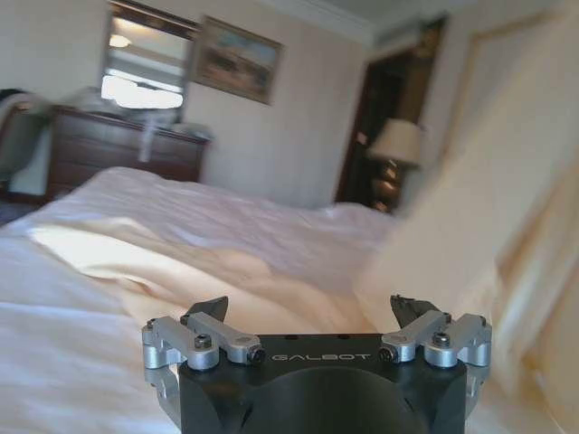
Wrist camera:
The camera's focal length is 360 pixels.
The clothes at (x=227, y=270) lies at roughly 0.49 m from the camera.
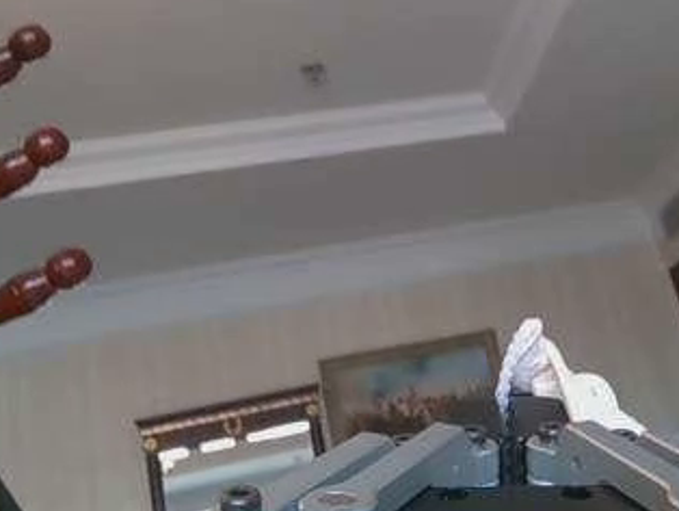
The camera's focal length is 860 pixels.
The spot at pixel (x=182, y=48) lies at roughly 2.55 m from the camera.
